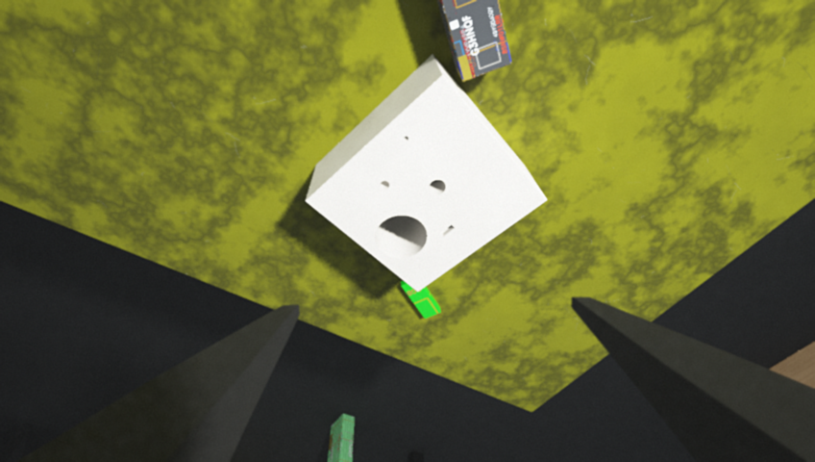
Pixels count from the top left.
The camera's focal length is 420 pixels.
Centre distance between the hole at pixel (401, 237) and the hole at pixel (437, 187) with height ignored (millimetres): 61
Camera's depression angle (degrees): 56
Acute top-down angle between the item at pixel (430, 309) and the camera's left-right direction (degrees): 62
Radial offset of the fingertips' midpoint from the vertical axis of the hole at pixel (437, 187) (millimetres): 72
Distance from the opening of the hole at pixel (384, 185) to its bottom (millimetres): 7
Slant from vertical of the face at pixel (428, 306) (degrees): 89
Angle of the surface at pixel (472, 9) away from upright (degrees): 90
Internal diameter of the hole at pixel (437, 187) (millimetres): 15
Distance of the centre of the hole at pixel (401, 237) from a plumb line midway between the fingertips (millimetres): 119
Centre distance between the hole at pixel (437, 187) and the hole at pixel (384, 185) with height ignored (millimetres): 46
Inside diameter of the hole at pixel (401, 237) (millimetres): 50
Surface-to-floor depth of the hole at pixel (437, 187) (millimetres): 24
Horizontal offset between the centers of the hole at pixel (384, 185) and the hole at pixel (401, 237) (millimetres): 57
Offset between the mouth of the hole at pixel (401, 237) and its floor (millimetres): 68
